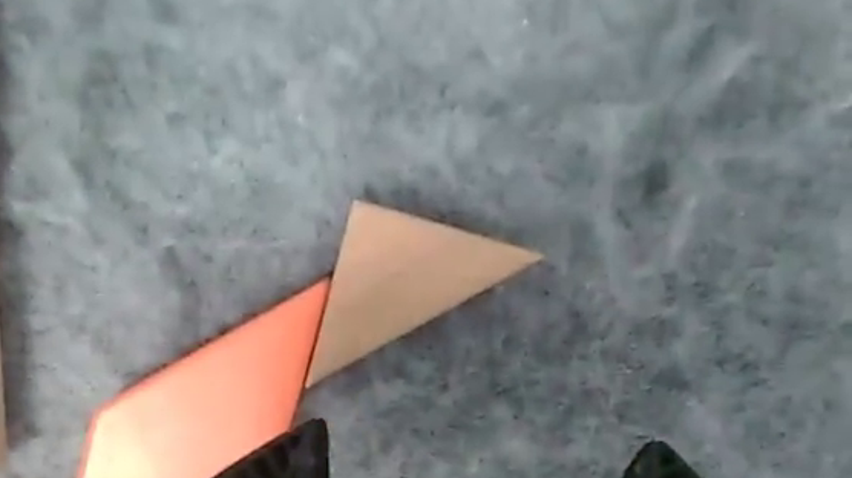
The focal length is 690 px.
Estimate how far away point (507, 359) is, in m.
0.13
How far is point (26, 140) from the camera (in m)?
0.12
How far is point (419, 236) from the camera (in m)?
0.12
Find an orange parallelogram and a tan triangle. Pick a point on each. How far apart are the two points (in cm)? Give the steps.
Orange parallelogram: pixel (193, 423), depth ≈ 12.4 cm
Tan triangle: pixel (400, 281), depth ≈ 12.1 cm
Offset across the image ≈ 4.5 cm
Depth offset = 12.4 - 12.1 = 0.3 cm
Straight-line distance = √(offset across the image² + depth offset²) = √(4.5² + 0.3²) = 4.5 cm
